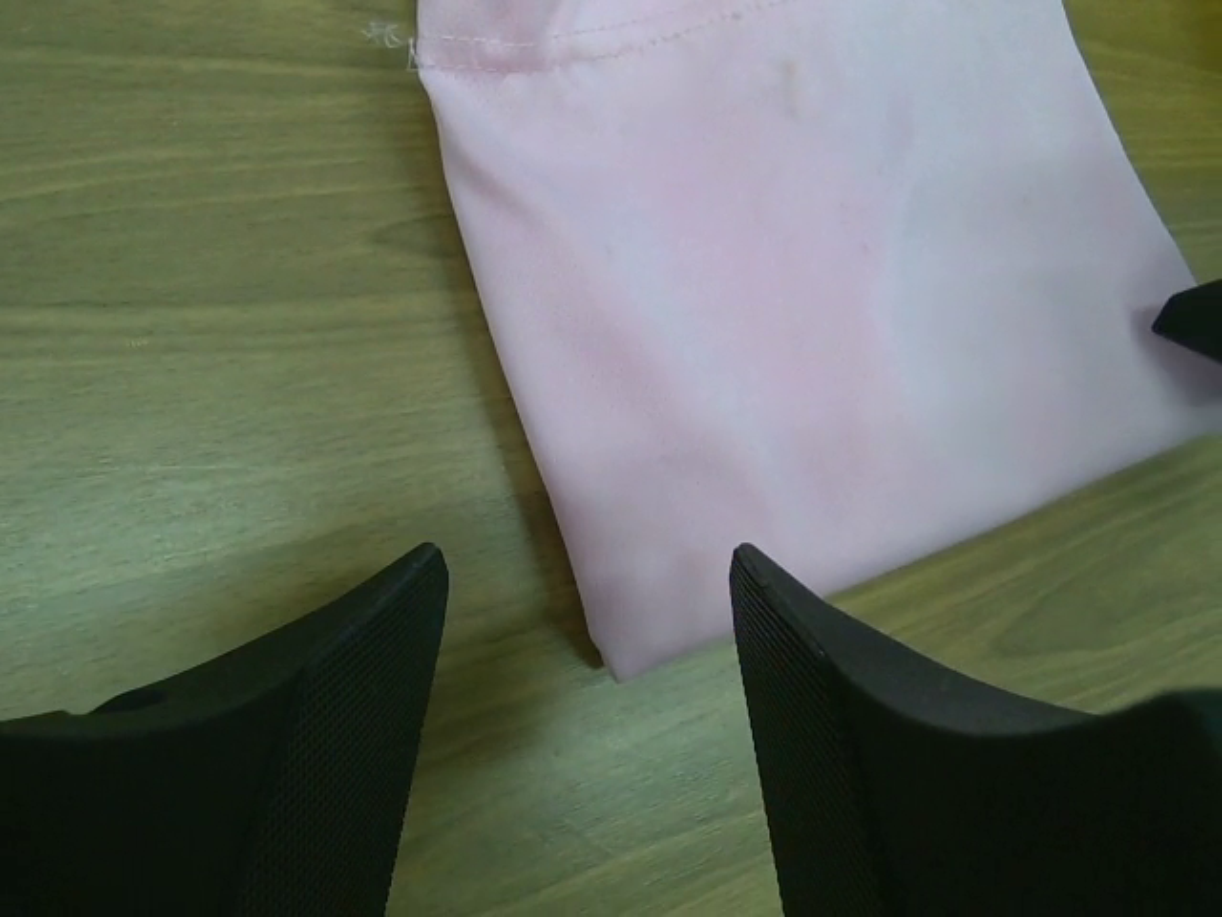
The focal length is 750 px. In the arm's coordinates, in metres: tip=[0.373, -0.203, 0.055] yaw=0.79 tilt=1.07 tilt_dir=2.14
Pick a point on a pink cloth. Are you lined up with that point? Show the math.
Pink cloth: at (825, 266)
Going straight down, the gripper lands at: (533, 567)
Gap right in the picture ≈ 0.077 m
Gap up in the picture ≈ 0.082 m
Picture right, in the arm's axes = (cos(yaw), sin(yaw)) = (cos(0.79), sin(0.79)) = (0.704, 0.710)
Picture up, in the arm's axes = (-sin(yaw), cos(yaw)) = (-0.710, 0.704)
Move = gap right × picture right + gap up × picture up = 0.077 × (0.704, 0.710) + 0.082 × (-0.710, 0.704) = (-0.004, 0.112) m
New position = tip + move = (0.373, -0.203) + (-0.004, 0.112) = (0.369, -0.091) m
Length of the move = √((-0.004)² + 0.112²) = 0.112 m
Lined up (within 0.02 m)? 0.112 ≥ 0.02, so no
